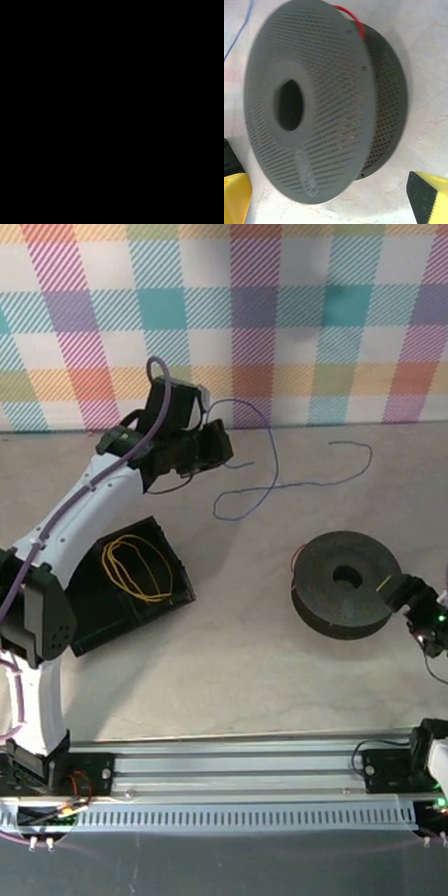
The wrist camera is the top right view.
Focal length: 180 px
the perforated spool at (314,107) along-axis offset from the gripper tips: 0.071 m
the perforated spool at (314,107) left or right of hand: left
